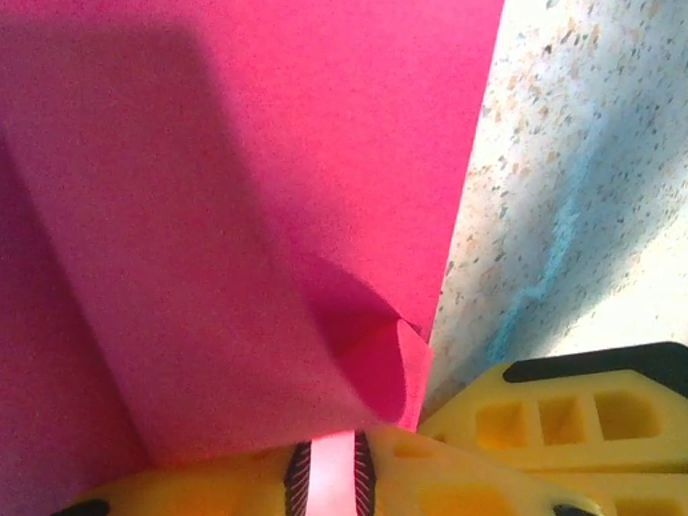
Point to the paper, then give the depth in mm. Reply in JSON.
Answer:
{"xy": [228, 178], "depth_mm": 60}

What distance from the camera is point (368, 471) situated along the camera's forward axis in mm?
78

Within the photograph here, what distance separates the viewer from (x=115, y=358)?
0.060 metres

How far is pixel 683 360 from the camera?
10.8 centimetres

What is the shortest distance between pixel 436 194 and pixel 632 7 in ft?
0.208

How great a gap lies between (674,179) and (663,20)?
0.073m

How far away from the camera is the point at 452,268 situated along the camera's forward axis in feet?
0.340

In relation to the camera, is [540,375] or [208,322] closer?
[208,322]

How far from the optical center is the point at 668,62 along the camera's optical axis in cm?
13.2

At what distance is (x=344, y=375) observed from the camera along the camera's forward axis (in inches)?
3.43

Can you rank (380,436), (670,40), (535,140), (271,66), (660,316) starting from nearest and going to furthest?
1. (271,66)
2. (380,436)
3. (535,140)
4. (670,40)
5. (660,316)

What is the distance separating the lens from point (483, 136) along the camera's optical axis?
9.1cm

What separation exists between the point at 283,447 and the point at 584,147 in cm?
9.4

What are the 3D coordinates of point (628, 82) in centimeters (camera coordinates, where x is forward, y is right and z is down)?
(12.1, 6.5, -4.0)

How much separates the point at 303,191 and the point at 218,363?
2.5 cm

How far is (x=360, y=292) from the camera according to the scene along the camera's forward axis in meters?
0.084

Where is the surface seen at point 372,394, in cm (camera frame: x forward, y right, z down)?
(8.8, 0.5, 2.3)

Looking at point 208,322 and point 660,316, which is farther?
point 660,316
